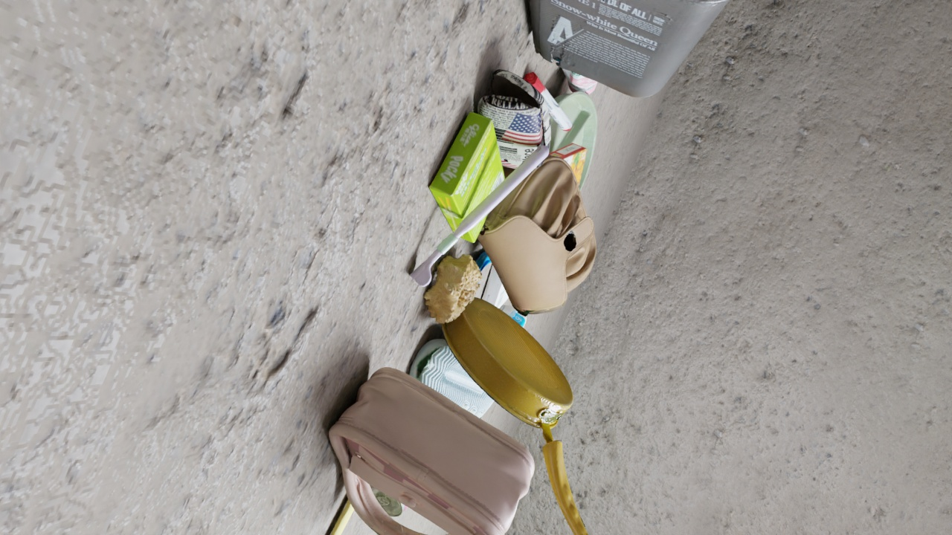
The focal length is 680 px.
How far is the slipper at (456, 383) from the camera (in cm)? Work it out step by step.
Edge pixels: (416, 353), (493, 402)
Actual size across the view ≈ 12.6 cm
Size in the image = √((493 - 416)² + (402 - 353)²) = 91 px
Depth = focal length × actual size / size in the image = 680 × 12.6 / 91 = 94.2 cm
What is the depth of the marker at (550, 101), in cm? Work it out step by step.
Edge pixels: (527, 73), (569, 130)
Actual size across the view ≈ 8.7 cm
Size in the image = √((569 - 527)² + (130 - 73)²) = 71 px
Depth = focal length × actual size / size in the image = 680 × 8.7 / 71 = 83.3 cm
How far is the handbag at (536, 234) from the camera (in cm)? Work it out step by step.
Edge pixels: (511, 192), (566, 301)
Actual size across the view ≈ 15.1 cm
Size in the image = √((566 - 511)² + (301 - 192)²) = 122 px
Depth = focal length × actual size / size in the image = 680 × 15.1 / 122 = 84.2 cm
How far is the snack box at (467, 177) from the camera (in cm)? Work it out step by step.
Edge pixels: (492, 121), (444, 218)
Actual size across the view ≈ 11.1 cm
Size in the image = √((492 - 444)² + (218 - 121)²) = 108 px
Depth = focal length × actual size / size in the image = 680 × 11.1 / 108 = 69.9 cm
